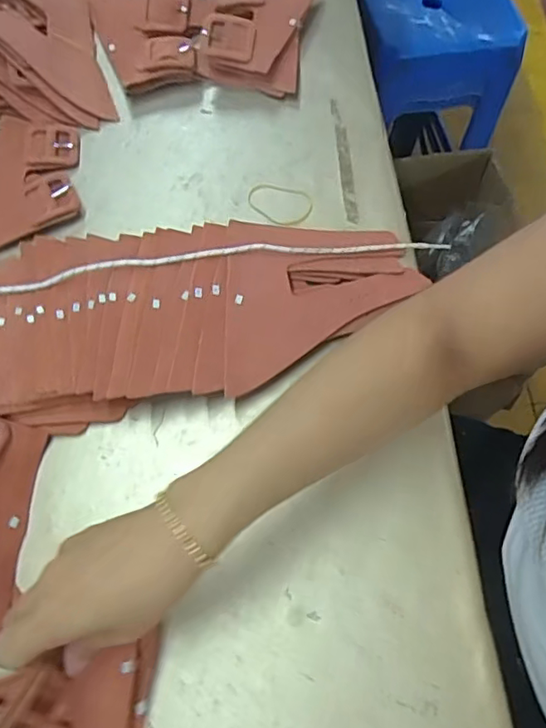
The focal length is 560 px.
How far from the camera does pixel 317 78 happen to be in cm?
59.9

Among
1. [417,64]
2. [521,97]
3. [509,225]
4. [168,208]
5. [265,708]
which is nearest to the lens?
[265,708]

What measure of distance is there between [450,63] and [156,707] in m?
0.96

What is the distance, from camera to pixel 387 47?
886 millimetres

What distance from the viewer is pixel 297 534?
42.2 cm

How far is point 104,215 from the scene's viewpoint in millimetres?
548

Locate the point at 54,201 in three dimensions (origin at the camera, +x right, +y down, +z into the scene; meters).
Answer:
(-0.208, -0.153, 0.538)

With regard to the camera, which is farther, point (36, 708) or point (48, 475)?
point (48, 475)

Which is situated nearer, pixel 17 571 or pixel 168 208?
pixel 17 571

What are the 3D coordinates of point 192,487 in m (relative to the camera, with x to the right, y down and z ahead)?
(-0.048, 0.073, 0.322)

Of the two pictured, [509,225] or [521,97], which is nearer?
[509,225]

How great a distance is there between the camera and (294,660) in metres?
0.39

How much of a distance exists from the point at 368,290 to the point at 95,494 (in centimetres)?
28.4

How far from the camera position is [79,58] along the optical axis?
0.60m

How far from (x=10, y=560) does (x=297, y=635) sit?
228 millimetres

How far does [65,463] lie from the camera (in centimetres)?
45.6

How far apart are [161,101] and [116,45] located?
0.09m

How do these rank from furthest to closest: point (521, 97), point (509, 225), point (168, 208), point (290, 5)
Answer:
point (521, 97)
point (509, 225)
point (290, 5)
point (168, 208)

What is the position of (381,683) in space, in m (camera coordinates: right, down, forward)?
(0.076, 0.225, 0.377)

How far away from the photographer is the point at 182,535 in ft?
0.97

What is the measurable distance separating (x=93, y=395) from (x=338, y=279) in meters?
0.23

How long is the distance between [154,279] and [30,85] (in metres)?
0.26

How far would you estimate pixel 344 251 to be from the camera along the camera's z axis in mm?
499
